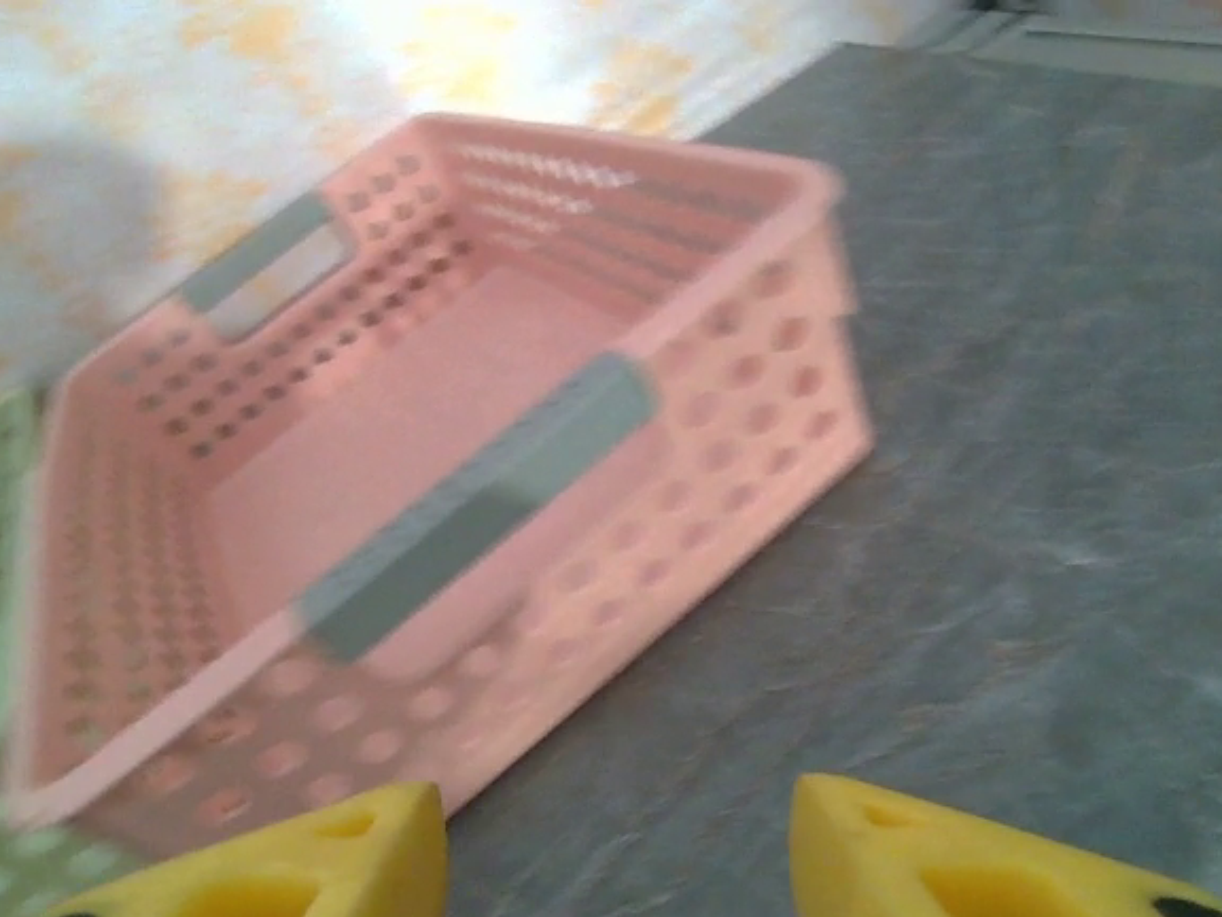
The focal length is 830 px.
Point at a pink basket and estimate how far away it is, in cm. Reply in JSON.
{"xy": [455, 425], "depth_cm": 34.0}
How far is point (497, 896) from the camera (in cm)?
19.1
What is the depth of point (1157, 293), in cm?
22.5
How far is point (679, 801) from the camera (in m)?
0.187
